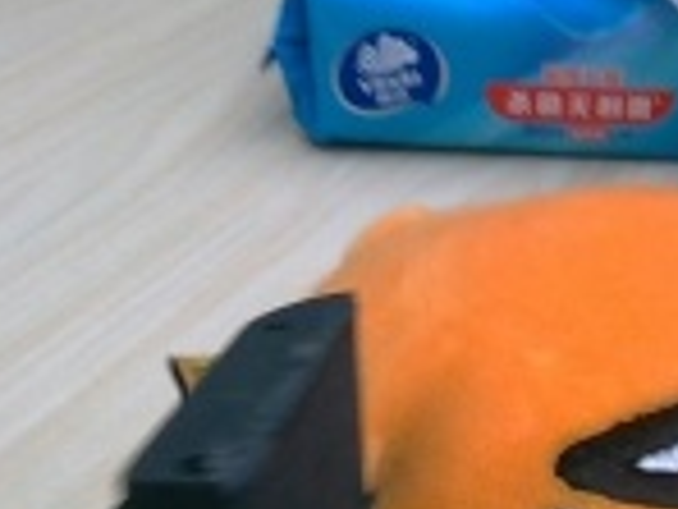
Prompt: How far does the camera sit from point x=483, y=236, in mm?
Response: From the lens, point x=483, y=236 is about 138 millimeters away.

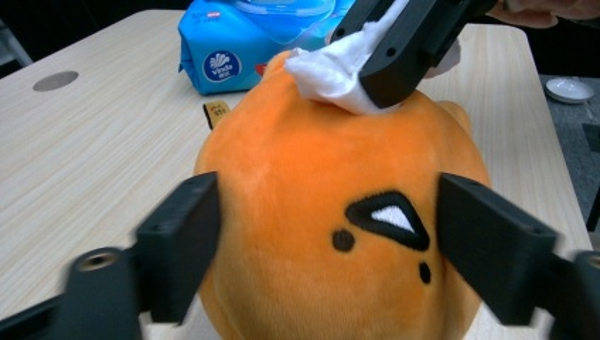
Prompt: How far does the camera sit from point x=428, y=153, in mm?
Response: From the lens, point x=428, y=153 is about 92 millimeters away.

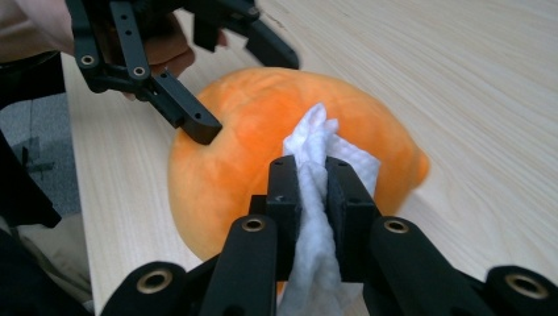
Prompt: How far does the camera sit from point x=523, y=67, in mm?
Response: From the lens, point x=523, y=67 is about 277 millimeters away.

